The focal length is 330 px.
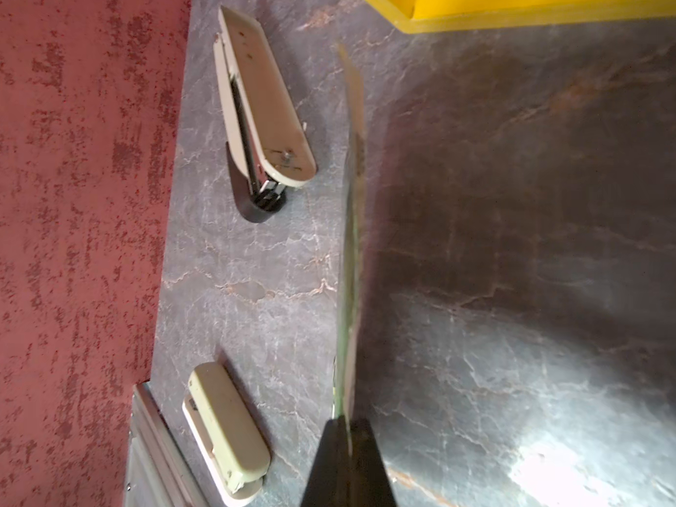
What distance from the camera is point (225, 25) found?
23.9 centimetres

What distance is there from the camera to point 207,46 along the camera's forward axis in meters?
0.333

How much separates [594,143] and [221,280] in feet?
0.937

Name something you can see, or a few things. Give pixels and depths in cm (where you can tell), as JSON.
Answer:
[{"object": "seed bag", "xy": [352, 219]}, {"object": "beige stapler", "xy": [229, 432], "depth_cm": 25.0}]

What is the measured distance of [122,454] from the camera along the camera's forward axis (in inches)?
20.39

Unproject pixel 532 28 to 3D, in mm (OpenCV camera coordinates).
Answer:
(77, -83, 127)

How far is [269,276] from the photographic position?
25.5cm

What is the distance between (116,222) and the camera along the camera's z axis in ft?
1.411

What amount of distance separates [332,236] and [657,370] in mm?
155

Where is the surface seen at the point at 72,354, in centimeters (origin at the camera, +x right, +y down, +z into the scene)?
(-34.4, 12.2, 43.5)

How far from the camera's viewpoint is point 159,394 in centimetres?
42.4

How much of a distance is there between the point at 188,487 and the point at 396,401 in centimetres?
32.4

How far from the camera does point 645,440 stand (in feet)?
0.335

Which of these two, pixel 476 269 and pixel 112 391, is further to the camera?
pixel 112 391

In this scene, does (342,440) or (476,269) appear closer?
(342,440)

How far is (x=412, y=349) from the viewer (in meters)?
0.163

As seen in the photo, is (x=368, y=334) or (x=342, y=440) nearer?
(x=342, y=440)

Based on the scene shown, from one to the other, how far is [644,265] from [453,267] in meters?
0.064
